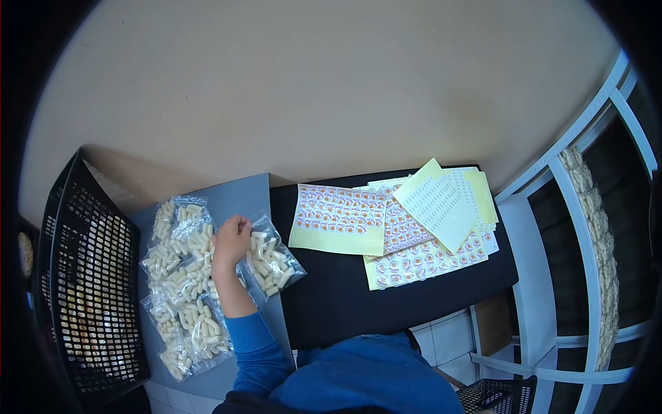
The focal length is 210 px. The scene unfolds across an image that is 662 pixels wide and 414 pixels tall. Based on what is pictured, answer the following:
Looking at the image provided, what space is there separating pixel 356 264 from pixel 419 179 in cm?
26.7

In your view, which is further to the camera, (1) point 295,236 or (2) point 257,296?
(1) point 295,236

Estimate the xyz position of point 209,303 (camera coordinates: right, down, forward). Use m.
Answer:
(-0.265, 0.171, 0.336)

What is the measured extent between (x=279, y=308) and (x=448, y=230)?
415 millimetres

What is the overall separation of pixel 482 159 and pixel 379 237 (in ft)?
1.523

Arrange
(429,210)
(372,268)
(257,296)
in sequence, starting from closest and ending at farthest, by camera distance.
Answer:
1. (257,296)
2. (372,268)
3. (429,210)

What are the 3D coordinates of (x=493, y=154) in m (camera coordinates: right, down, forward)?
(0.513, -0.217, 0.566)

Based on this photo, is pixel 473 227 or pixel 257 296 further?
pixel 473 227

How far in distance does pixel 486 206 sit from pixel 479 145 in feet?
0.640

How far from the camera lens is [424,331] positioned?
3.818ft

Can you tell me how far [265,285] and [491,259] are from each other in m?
0.544

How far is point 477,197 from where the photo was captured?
1.720ft

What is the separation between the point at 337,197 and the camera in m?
0.497

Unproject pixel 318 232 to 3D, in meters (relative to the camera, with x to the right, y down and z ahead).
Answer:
(-0.054, 0.034, 0.477)

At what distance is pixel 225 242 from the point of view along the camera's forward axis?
0.955 feet

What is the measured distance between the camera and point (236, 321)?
0.850ft

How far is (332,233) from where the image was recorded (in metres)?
0.473

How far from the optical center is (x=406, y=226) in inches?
19.13

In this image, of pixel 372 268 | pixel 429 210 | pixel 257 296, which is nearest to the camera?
pixel 257 296

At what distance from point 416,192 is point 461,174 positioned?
0.567ft

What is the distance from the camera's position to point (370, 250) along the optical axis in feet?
1.446

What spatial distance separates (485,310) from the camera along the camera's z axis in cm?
94.4
